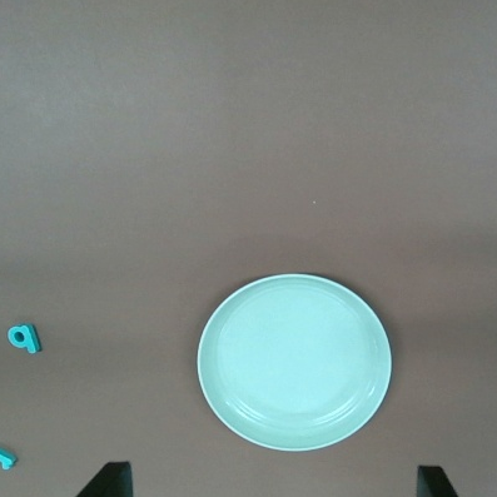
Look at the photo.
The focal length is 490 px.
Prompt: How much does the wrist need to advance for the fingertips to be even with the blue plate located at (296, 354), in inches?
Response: 13.8

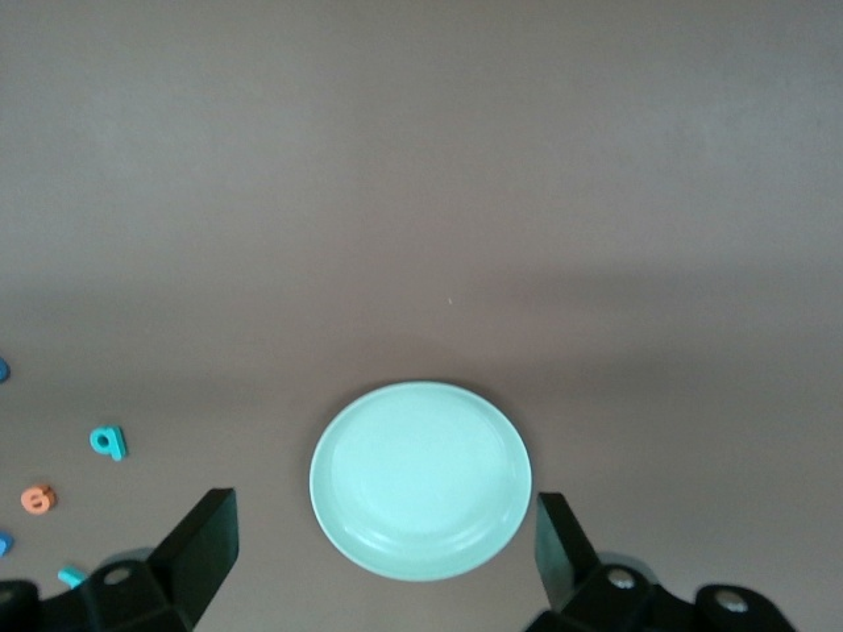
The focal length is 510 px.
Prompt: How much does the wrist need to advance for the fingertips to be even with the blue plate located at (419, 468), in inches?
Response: 11.8

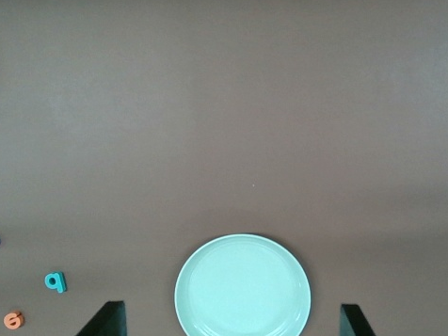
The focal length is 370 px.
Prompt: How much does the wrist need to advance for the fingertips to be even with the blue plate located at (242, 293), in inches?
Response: 14.6

